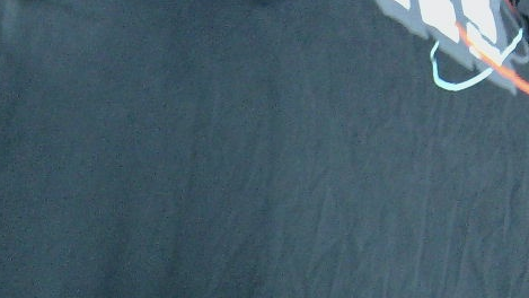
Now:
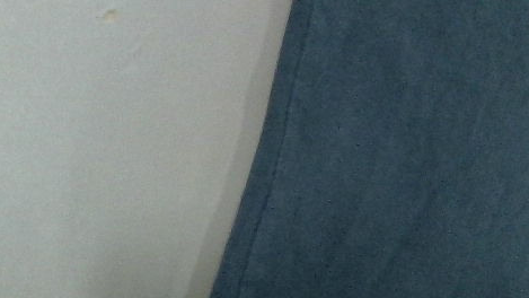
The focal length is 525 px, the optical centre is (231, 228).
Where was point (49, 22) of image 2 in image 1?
out of view
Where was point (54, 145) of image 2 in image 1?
out of view
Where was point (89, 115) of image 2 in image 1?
out of view
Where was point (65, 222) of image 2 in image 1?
out of view
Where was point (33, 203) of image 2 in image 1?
out of view
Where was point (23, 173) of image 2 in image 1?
out of view
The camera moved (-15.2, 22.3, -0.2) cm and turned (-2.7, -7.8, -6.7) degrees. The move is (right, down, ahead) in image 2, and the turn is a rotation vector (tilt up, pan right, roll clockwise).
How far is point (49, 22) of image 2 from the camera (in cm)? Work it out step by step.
In image 1: out of view, so can't triangulate
Depth by eye ≈ 16.4 cm
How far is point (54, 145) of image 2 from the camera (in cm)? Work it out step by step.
In image 1: out of view, so can't triangulate
Depth by eye ≈ 16.3 cm
